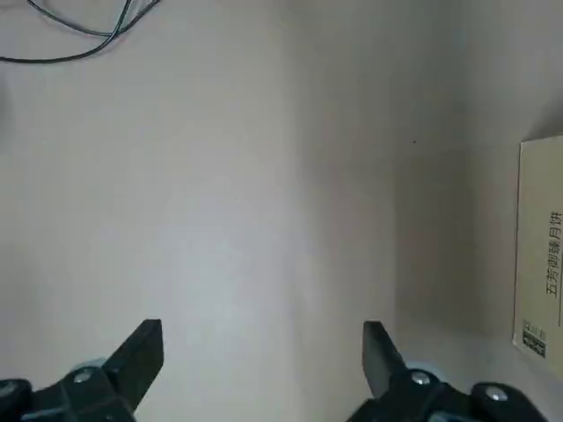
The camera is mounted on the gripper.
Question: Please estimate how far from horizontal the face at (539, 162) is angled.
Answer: 90 degrees

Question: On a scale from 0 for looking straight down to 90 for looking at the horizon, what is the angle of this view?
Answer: 5 degrees

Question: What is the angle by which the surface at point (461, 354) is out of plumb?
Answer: 90 degrees

